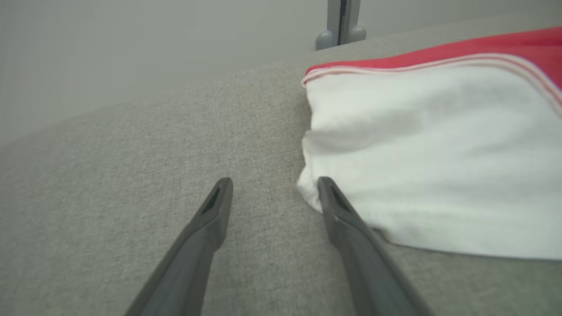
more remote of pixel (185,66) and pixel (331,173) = Pixel (185,66).
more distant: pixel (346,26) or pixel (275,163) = Pixel (346,26).
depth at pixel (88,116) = 0.200 m.
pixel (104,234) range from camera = 0.109 m.
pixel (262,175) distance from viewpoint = 0.117 m.
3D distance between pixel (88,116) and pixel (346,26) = 0.507 m.
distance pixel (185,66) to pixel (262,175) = 0.463 m.
